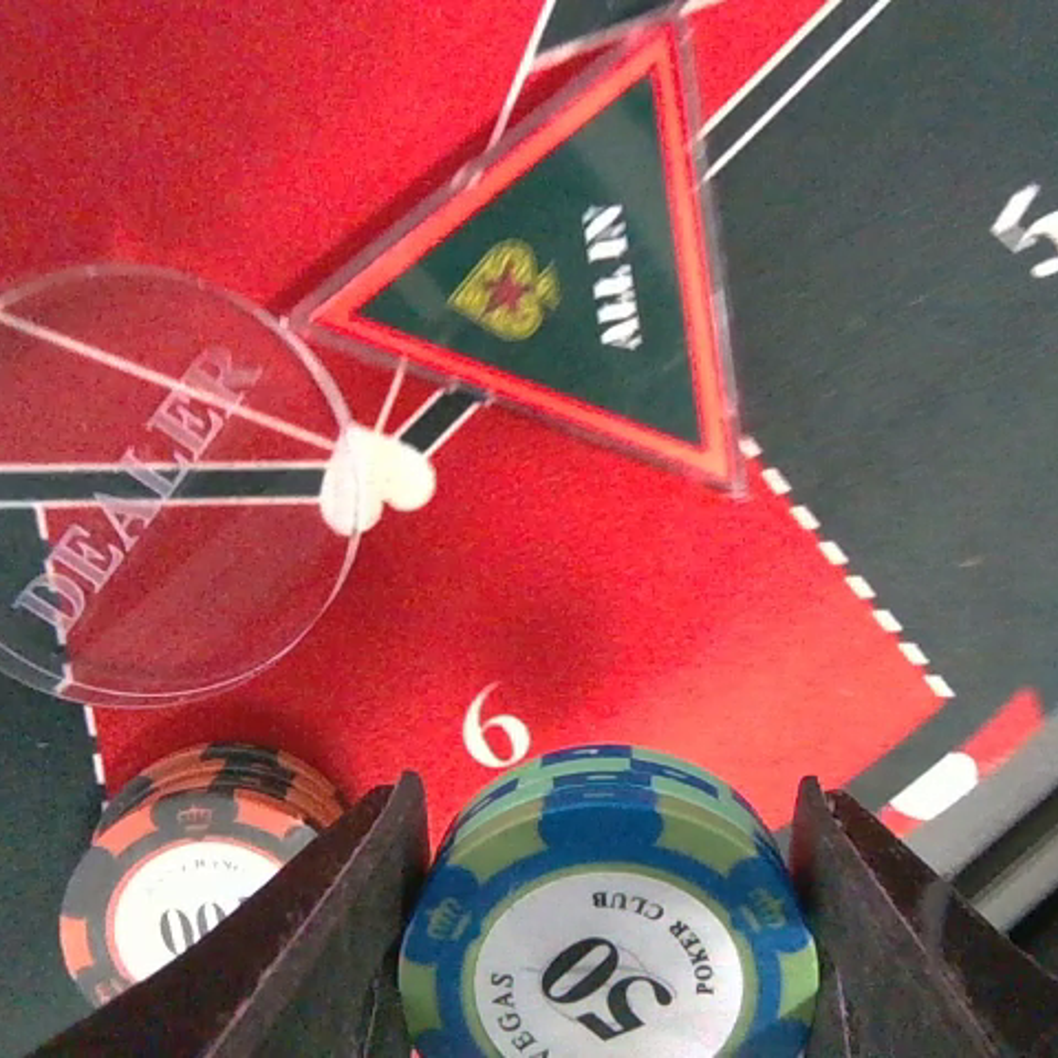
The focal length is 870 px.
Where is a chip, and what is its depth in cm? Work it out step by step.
Position in the image: (600, 915)
Opposite edges: (419, 902), (796, 902)
Apparent span = 796 - 419 = 377 px
Physical span ≈ 3.4 cm
Distance from the camera = focal length * physical span / apparent span = 870 * 3.4 / 377 = 7.8 cm
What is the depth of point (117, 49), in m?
0.114
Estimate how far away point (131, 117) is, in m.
0.115
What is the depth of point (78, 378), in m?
0.117
